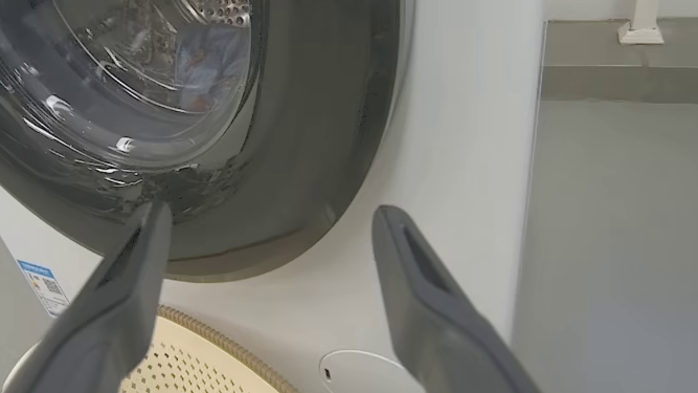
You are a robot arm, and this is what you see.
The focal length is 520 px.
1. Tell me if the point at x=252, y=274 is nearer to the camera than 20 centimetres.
Nope
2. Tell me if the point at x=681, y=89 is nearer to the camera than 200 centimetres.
Yep
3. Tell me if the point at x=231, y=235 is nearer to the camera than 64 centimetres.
Yep
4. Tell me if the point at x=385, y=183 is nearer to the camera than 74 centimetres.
Yep
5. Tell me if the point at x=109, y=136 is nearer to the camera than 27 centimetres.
Nope
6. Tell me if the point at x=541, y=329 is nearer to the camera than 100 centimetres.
Yep
